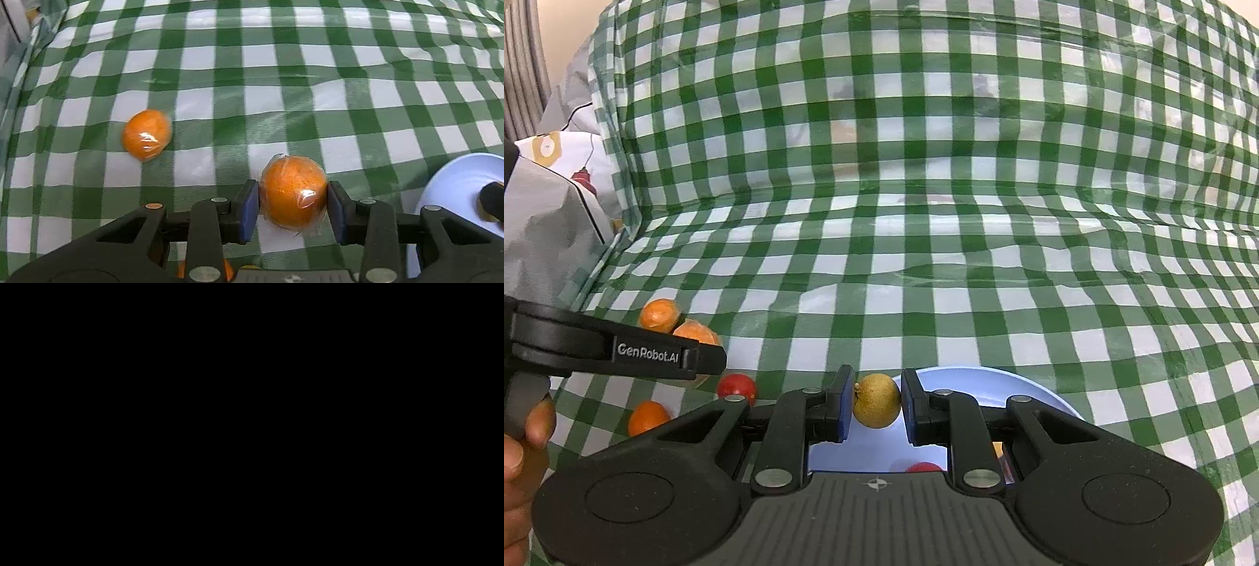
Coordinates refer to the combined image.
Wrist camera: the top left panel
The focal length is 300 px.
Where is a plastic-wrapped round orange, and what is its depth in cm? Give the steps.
Pixel: (293, 191)
Edge pixels: (288, 230), (297, 155)
Span in the image = √((297 − 288)² + (230 − 155)²) = 76 px
True span ≈ 3.6 cm
Distance = focal length × true span / span in the image = 300 × 3.6 / 76 = 14.2 cm
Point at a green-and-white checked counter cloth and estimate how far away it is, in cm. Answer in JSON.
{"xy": [343, 72], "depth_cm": 29.5}
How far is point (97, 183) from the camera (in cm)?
19.1
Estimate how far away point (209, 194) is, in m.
0.211
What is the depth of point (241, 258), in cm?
19.0
